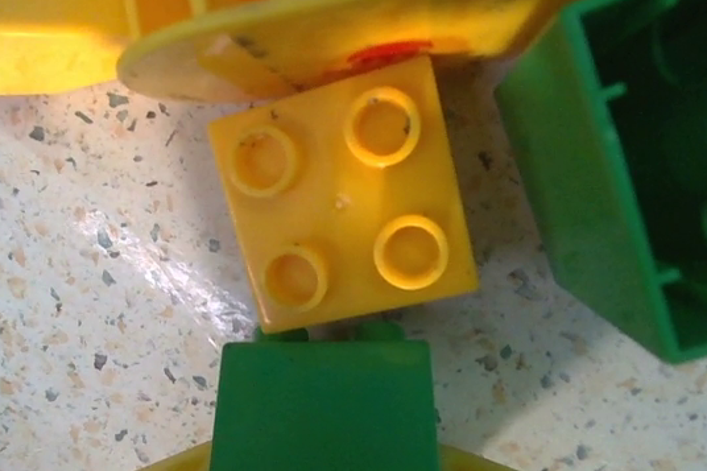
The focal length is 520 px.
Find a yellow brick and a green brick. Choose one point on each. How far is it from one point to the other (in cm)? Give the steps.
Yellow brick: at (339, 173), depth: about 6.9 cm
Green brick: at (325, 466), depth: about 6.9 cm
Gap across the image: about 3.9 cm
Depth gap = 6.9 - 6.9 = 0.0 cm
Straight-line distance = sqrt(gap across the image^2 + depth gap^2) = sqrt(3.9^2 + 0.0^2) = 3.9 cm
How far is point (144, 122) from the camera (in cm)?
9.3
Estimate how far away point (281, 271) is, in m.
0.073
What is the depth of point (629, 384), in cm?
8.6
